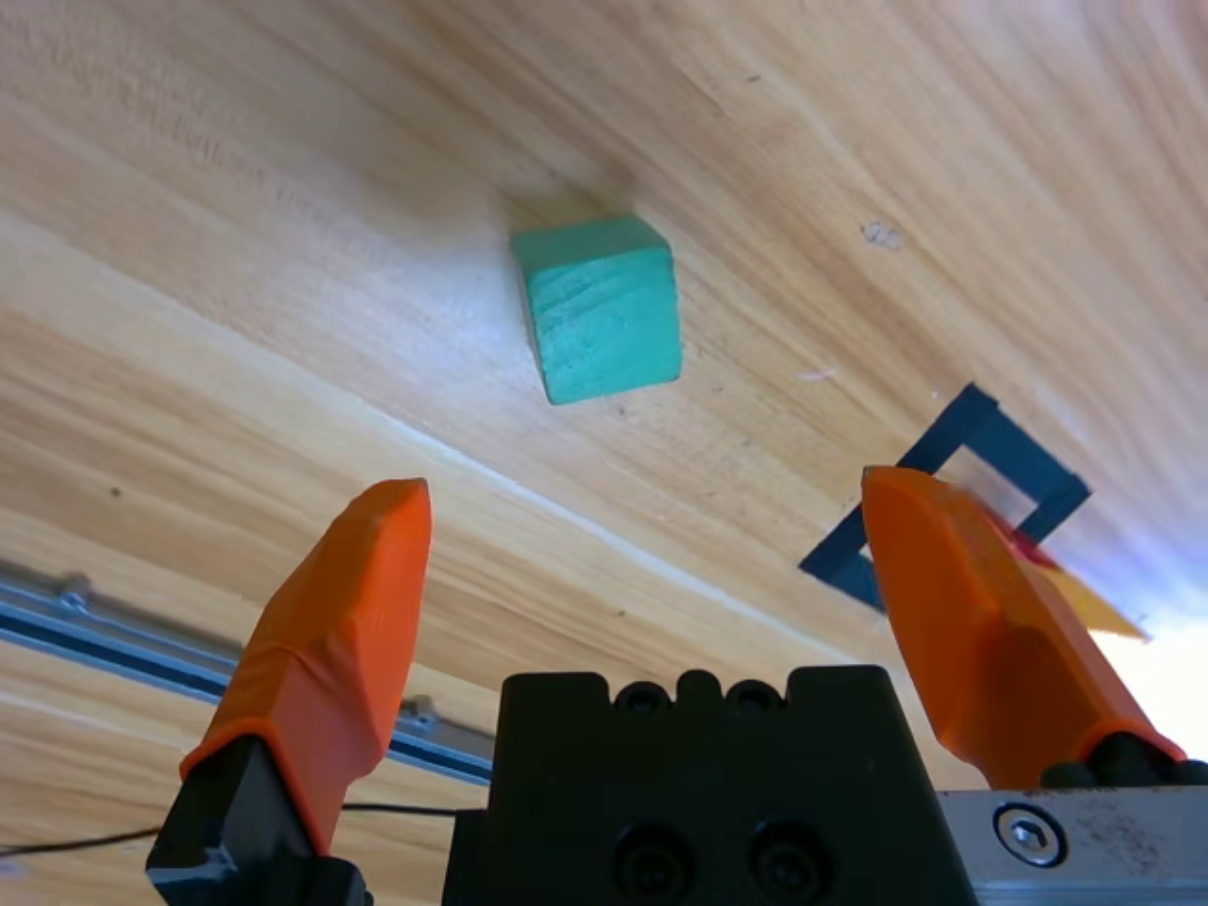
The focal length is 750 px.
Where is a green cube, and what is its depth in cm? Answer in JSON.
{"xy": [597, 278], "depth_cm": 19.9}
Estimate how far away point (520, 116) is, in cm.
21.2
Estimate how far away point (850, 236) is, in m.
0.251
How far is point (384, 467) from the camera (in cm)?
25.6
